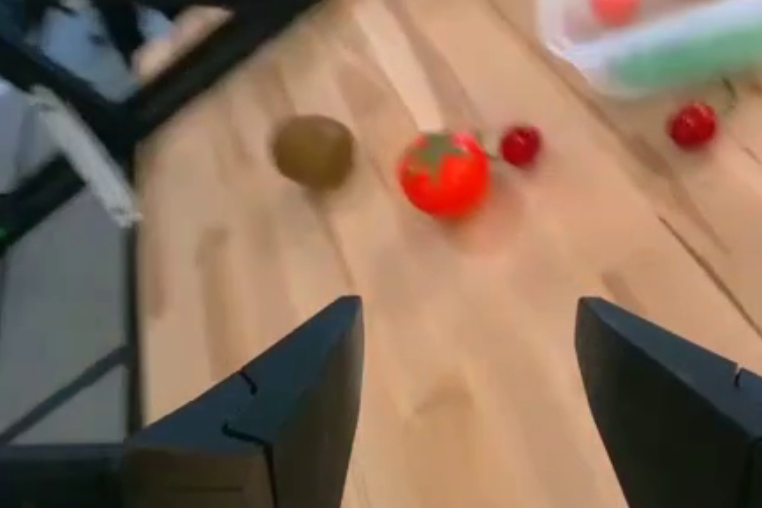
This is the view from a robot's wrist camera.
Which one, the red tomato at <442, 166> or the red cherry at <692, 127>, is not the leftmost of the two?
the red cherry
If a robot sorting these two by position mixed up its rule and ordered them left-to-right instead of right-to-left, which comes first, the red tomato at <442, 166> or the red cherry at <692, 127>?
the red tomato
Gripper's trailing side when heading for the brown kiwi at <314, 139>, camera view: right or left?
right
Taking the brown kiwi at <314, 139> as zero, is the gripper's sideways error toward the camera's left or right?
right
